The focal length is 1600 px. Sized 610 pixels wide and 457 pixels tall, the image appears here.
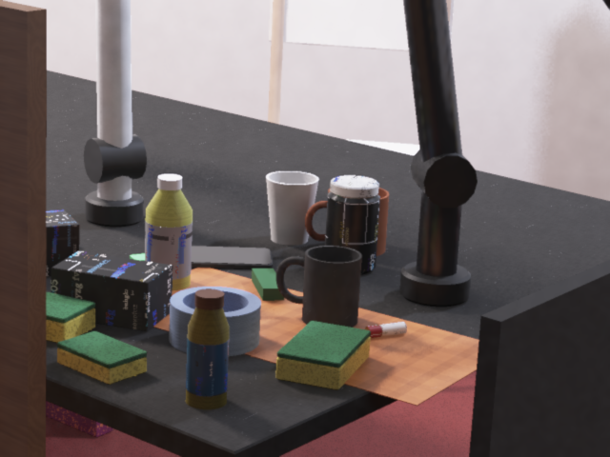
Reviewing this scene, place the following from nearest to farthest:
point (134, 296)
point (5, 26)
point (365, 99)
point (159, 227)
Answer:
point (5, 26)
point (134, 296)
point (159, 227)
point (365, 99)

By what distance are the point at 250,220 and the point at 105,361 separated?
2.140ft

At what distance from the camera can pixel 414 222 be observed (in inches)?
93.05

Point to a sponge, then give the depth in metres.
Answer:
(102, 357), 1.722 metres

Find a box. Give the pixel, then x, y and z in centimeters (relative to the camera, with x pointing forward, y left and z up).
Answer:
[116,288], at (186.7, 22.0, -7.0)

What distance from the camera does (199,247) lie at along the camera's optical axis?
2170 millimetres

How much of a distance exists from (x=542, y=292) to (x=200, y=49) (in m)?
3.64

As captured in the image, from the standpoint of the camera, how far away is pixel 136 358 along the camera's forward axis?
5.689 ft

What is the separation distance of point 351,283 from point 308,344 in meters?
0.15

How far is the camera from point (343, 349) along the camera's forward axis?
175.5 centimetres

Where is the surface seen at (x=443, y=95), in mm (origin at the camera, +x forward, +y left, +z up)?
(1943, -168, 162)

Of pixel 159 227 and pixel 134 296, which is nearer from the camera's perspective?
pixel 134 296

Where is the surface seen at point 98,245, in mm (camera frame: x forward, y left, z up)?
(2183, 282, -23)

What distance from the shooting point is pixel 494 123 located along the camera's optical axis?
16.087 ft

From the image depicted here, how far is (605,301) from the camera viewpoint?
4.821 ft

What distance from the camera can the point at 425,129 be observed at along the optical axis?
1961 mm

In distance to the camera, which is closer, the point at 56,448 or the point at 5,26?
the point at 5,26

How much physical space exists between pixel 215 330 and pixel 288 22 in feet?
6.99

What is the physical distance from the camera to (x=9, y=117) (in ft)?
4.12
